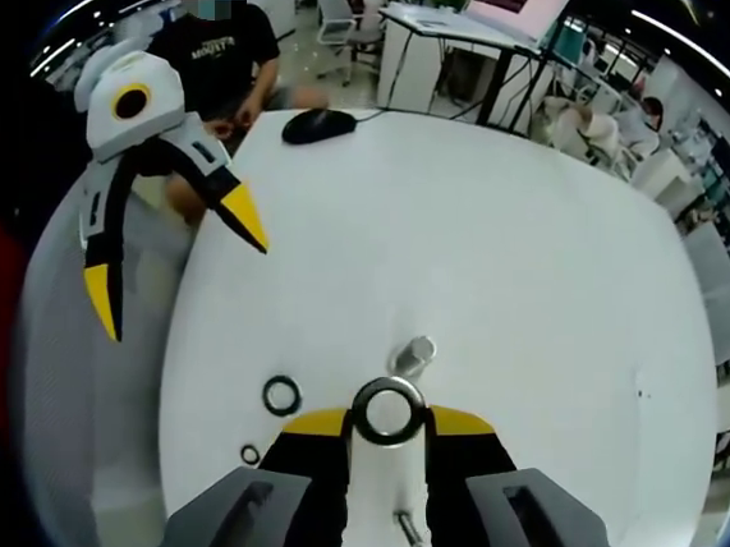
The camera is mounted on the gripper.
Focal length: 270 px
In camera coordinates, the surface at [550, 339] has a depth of 0.236 m.
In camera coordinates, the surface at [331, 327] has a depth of 0.235 m.
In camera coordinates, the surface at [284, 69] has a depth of 2.323 m.
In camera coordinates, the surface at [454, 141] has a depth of 0.379 m.
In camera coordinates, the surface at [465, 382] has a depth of 0.215 m.
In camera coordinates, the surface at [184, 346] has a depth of 0.217 m.
